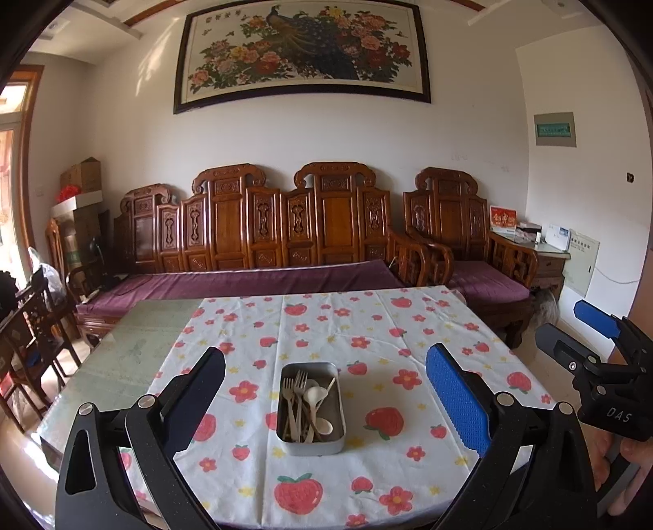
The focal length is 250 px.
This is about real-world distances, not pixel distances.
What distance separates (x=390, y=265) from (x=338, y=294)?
650mm

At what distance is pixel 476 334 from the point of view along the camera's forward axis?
26.67 inches

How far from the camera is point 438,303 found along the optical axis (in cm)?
88.3

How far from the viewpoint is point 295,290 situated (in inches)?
49.16

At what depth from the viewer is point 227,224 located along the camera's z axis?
1.524 meters

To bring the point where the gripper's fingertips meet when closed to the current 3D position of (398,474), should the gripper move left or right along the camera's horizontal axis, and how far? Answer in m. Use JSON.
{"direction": "right", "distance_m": 0.127}

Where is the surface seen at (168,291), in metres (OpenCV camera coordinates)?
(-0.901, 0.081, 1.236)

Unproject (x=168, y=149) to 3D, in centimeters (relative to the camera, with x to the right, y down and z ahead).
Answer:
(-112.6, -92.1, 136.4)

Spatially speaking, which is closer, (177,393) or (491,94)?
(177,393)

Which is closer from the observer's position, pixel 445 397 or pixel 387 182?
pixel 445 397

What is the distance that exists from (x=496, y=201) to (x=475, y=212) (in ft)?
1.040

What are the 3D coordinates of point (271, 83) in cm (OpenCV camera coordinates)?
(-35.9, -127.2, 125.6)

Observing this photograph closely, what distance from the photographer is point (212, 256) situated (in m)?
1.544

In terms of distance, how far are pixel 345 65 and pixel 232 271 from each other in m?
1.583

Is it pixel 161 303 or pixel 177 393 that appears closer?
pixel 177 393

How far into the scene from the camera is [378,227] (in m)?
1.578

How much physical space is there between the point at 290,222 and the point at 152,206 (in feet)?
3.452

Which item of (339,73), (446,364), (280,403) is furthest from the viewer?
(339,73)

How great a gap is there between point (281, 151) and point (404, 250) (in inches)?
38.82

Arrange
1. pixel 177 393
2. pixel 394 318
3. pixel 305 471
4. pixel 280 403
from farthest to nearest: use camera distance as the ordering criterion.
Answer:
pixel 394 318, pixel 280 403, pixel 305 471, pixel 177 393

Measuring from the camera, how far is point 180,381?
79mm

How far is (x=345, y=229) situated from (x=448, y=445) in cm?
136.5

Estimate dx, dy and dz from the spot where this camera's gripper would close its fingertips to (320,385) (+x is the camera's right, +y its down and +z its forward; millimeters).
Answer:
(-11, 214, 408)

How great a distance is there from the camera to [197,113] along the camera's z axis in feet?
4.242

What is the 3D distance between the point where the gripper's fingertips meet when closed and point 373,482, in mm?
372

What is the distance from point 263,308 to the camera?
878 mm

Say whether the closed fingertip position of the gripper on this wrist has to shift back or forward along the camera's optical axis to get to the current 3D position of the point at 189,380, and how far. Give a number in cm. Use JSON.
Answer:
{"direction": "back", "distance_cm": 4.9}
